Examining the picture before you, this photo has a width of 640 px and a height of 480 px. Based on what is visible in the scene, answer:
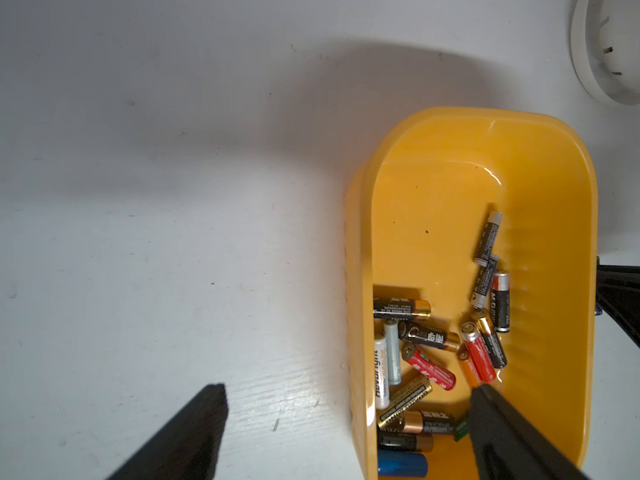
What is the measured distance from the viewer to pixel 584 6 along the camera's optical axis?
21.1 cm

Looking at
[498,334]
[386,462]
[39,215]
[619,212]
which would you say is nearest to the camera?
[39,215]

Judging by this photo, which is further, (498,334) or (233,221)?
(498,334)

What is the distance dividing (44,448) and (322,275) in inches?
6.84

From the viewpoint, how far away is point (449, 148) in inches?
7.68

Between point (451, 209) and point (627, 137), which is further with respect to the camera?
point (627, 137)

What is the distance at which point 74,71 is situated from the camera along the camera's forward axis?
16.2cm

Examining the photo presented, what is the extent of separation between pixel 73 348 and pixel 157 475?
143 mm

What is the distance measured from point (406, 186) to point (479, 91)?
9.6 centimetres

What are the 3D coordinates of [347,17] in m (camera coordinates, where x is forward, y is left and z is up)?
(0.187, -0.019, 0.139)

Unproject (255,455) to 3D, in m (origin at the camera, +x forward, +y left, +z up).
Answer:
(0.201, 0.041, -0.134)

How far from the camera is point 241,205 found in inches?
7.27

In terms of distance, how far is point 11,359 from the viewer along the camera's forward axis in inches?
6.64

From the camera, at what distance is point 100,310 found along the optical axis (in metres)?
0.17

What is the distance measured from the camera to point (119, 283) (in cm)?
17.5

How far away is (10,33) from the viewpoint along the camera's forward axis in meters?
0.16

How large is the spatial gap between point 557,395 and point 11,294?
341mm

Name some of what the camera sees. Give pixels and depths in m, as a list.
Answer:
- white cup (600, 60): 0.213 m
- storage box (565, 167): 0.172 m
